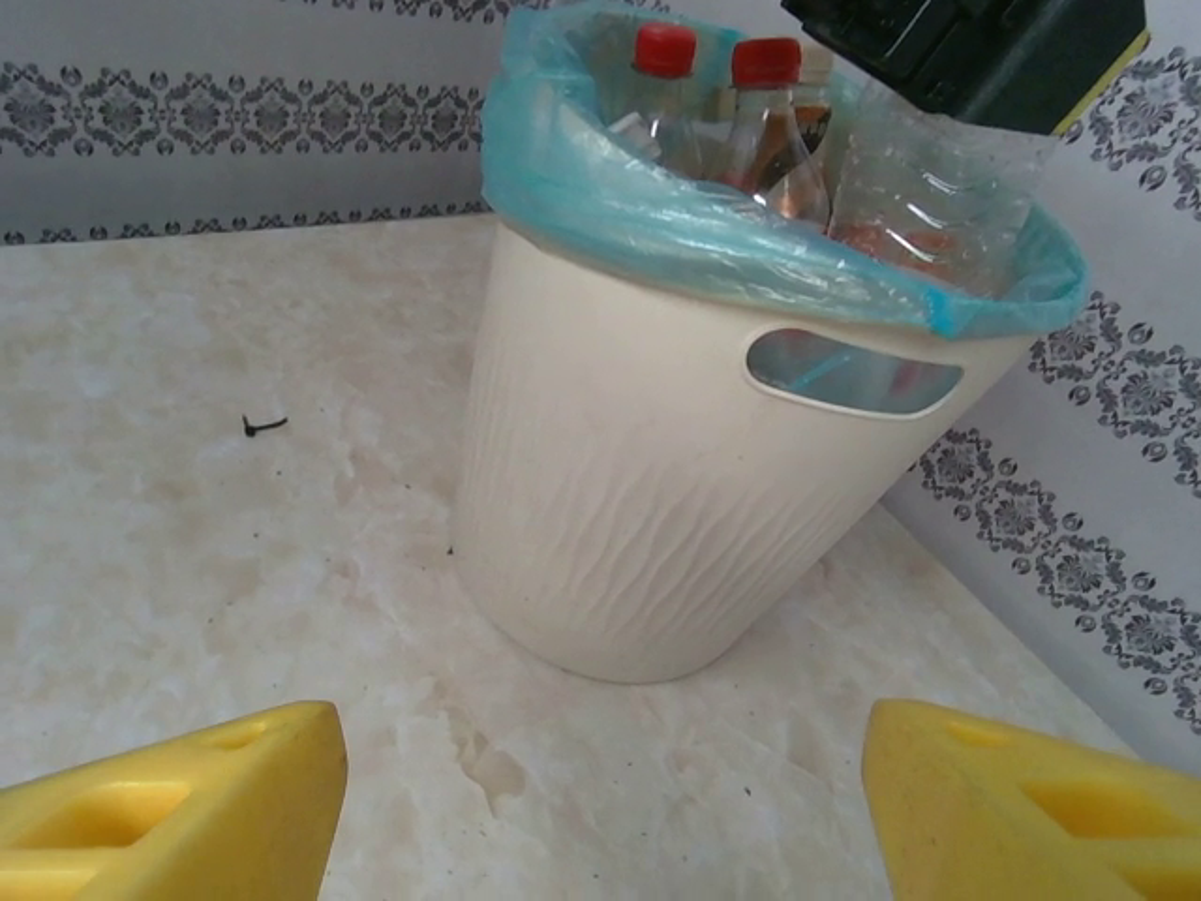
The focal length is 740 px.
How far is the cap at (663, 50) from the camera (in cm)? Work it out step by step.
Actual size ≈ 2.9 cm
Opposite edges: (637, 48), (695, 53)
Size in pixels = sqrt((695 - 637)^2 + (53 - 48)^2) = 58 px
Depth = focal length * actual size / size in pixels = 740 * 2.9 / 58 = 37.0 cm
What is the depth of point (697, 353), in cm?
26.7
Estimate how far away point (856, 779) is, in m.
0.45
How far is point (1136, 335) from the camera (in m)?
0.49
